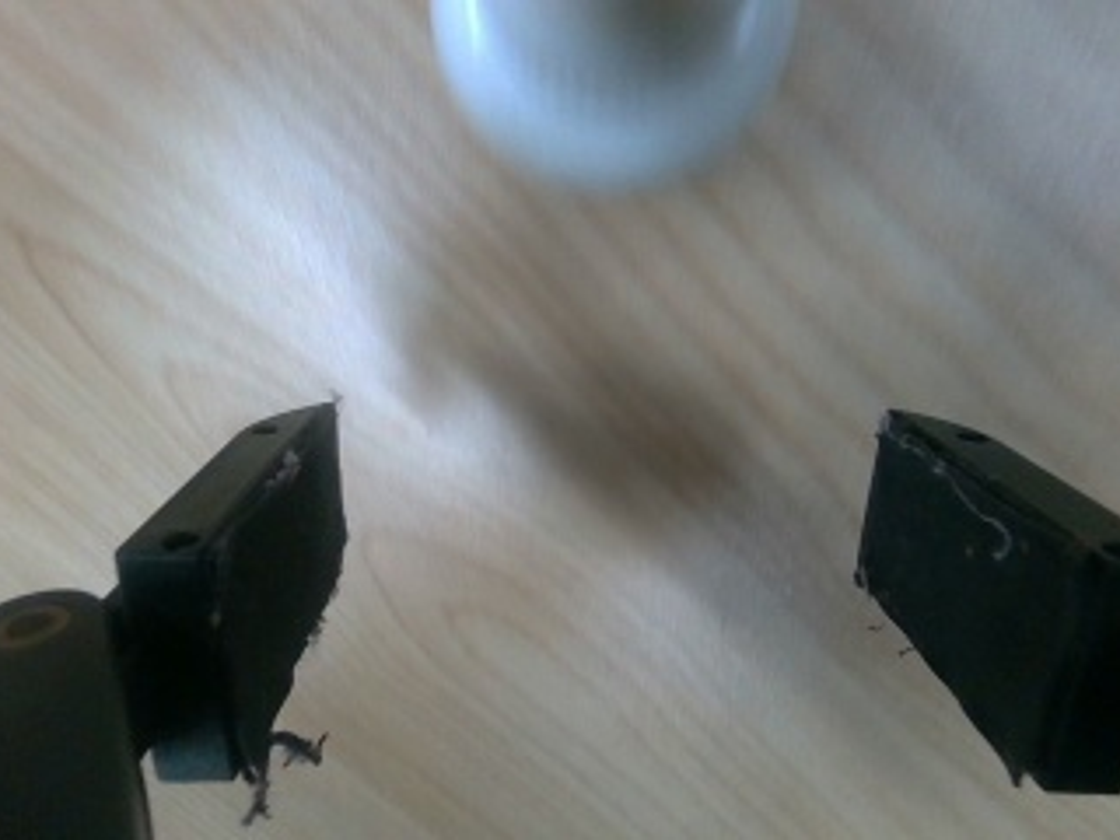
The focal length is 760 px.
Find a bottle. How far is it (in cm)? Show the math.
Location: (614, 82)
Edge pixels: (453, 94), (768, 94)
Size in the image = 768 - 453 = 315 px
Actual size ≈ 4.5 cm
Distance = focal length · actual size / size in the image = 760 · 4.5 / 315 = 10.9 cm
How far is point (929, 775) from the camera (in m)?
0.147
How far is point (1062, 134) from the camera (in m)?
0.106
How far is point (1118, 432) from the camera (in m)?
0.121
